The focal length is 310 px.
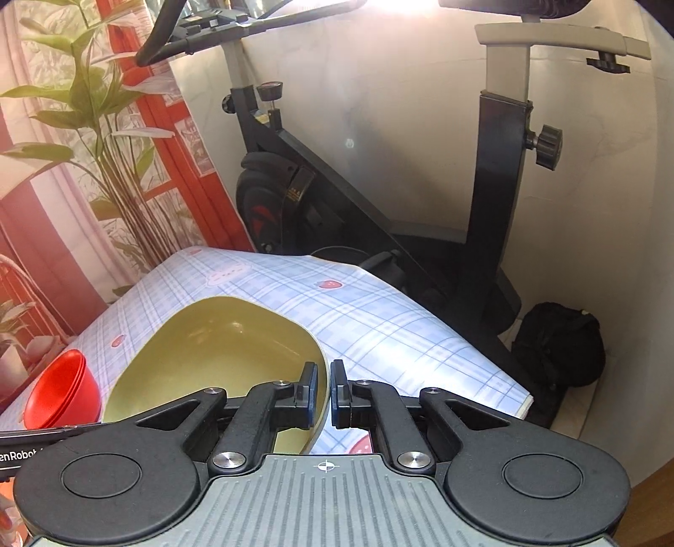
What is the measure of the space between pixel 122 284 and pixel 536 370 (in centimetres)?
97.3

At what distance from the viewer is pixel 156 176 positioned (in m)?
0.576

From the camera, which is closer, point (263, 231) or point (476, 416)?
point (476, 416)

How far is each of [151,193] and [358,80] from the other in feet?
1.905

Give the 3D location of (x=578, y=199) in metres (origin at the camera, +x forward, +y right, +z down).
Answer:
(0.464, 0.520, -0.194)

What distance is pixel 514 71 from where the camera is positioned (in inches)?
9.01

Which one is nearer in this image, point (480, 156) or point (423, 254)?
point (480, 156)

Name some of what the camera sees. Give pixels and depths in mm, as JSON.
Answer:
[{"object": "exercise bike", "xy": [345, 197], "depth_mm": 571}, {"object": "black bag", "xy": [556, 345], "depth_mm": 577}]

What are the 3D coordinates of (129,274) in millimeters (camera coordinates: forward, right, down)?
(603, -433, -43)

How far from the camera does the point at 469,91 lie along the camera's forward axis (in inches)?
20.09

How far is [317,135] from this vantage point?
2.950 feet

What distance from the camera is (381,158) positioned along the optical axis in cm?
79.8

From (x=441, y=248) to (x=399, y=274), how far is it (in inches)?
4.13

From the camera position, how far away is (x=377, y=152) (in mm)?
793

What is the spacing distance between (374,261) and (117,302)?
1.467 ft

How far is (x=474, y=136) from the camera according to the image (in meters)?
0.573

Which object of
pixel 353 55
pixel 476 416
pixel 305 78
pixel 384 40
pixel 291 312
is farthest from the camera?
pixel 305 78

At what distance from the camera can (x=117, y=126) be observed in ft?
1.579
